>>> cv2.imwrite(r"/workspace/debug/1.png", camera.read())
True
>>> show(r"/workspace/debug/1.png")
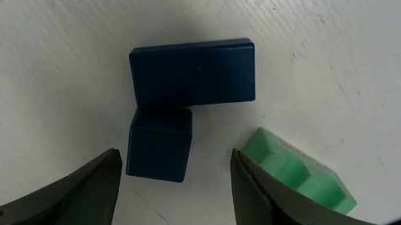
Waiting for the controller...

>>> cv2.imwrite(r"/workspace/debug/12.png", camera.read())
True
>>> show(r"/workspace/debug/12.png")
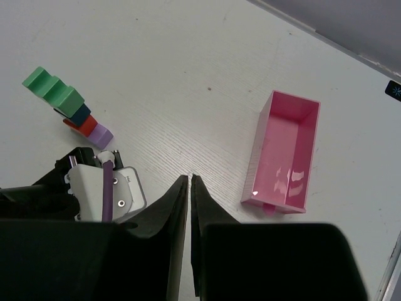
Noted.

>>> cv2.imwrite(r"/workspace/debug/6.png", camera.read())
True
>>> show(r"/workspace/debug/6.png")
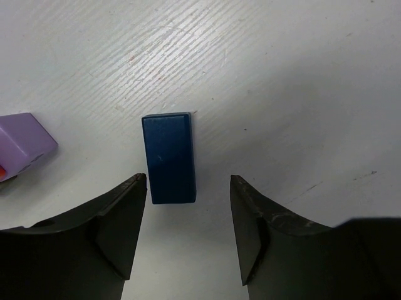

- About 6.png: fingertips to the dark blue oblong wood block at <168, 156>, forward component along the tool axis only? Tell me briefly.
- Roughly 1.6cm ahead of the tips.
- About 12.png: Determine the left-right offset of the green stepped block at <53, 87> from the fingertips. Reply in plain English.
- Roughly 17.0cm to the left for the green stepped block at <53, 87>.
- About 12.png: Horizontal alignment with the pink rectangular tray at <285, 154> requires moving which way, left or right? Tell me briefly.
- Easy: right.
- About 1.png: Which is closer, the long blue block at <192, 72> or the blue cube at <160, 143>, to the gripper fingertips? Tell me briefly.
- It's the blue cube.
